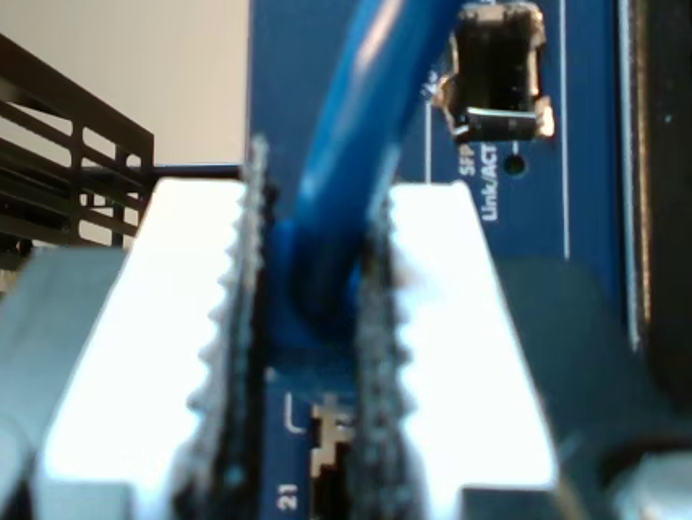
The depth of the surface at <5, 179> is 15 in.
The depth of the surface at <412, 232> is 4 in.
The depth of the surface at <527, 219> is 5 in.
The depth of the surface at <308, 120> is 5 in.
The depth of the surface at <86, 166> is 19 in.
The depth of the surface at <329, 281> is 4 in.
